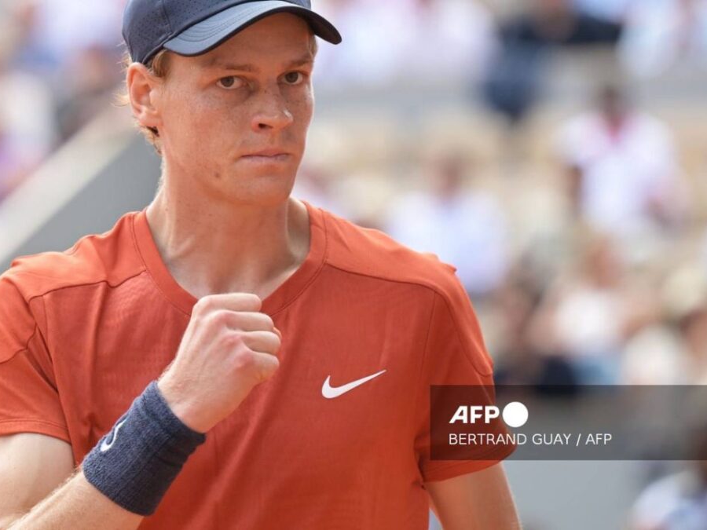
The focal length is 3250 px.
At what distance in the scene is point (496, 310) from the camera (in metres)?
17.5

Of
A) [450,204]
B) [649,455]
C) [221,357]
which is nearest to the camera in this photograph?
[221,357]

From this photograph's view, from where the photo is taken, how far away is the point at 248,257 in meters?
5.80

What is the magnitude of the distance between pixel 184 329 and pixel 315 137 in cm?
1469

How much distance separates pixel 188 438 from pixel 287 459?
1.09 feet

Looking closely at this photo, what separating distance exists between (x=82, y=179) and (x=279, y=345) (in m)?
15.6

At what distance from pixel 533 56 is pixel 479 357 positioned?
13.8 meters

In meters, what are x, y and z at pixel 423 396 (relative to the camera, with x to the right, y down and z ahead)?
(0.12, 0.23, 5.66)

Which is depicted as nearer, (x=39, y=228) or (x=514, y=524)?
(x=514, y=524)

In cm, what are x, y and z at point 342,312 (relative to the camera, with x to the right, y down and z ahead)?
(-2, 8, 566)

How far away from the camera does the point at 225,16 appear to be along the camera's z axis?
540 centimetres

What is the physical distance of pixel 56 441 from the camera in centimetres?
539

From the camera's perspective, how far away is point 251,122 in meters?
5.46

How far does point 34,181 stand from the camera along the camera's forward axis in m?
21.5

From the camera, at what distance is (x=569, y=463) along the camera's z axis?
13579 mm

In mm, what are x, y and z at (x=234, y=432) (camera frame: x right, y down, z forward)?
(-199, 280, 5439)

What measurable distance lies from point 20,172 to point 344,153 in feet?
9.37

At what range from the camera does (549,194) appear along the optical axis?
18945mm

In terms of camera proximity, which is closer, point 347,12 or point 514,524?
point 514,524

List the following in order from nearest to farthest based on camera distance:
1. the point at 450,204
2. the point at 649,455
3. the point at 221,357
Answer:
the point at 221,357 → the point at 649,455 → the point at 450,204

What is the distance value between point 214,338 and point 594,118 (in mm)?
13894

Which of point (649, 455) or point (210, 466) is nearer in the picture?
point (210, 466)

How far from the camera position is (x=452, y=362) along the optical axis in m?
5.69
